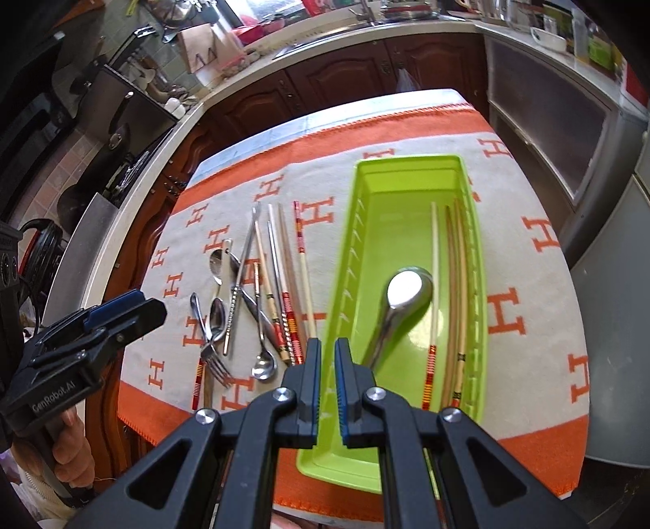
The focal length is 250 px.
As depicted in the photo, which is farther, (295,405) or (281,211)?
(281,211)

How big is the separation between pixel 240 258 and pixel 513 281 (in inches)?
12.72

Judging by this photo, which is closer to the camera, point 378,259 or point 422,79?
point 378,259

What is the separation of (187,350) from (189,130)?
2.516 feet

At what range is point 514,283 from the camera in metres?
0.181

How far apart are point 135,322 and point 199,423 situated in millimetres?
96

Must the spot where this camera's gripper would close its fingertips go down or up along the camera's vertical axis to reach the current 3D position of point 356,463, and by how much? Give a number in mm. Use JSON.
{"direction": "down", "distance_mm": 113}

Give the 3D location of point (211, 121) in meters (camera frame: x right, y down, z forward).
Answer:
(-0.462, -0.637, 0.772)

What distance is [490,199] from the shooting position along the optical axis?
22.4 cm

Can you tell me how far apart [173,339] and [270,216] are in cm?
22.9

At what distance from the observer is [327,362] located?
0.180 metres

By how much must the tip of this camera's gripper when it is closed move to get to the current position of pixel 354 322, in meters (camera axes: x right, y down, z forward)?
(0.025, 0.002, 0.092)

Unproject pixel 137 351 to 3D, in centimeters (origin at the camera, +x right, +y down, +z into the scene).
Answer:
(-33.4, 12.6, 33.5)

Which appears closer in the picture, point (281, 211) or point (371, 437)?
point (371, 437)

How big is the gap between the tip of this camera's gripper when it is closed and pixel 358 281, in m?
0.116

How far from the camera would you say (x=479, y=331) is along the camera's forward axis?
146 millimetres

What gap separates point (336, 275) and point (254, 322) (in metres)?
0.123

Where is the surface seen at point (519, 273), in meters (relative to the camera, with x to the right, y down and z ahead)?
(0.182, -0.007, 0.182)

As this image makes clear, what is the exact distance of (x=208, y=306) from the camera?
1.010 ft

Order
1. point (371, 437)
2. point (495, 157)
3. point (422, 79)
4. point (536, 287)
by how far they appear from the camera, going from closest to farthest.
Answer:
point (371, 437) → point (536, 287) → point (495, 157) → point (422, 79)

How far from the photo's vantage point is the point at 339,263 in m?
0.203

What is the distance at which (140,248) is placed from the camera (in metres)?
0.507

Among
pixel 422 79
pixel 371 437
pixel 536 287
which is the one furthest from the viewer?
pixel 422 79

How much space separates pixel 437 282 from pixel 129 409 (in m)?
0.501

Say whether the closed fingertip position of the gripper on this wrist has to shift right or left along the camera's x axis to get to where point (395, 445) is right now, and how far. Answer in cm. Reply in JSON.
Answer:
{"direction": "right", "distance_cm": 1.8}

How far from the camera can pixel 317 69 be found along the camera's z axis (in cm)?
64.4

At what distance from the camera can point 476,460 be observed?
0.160ft
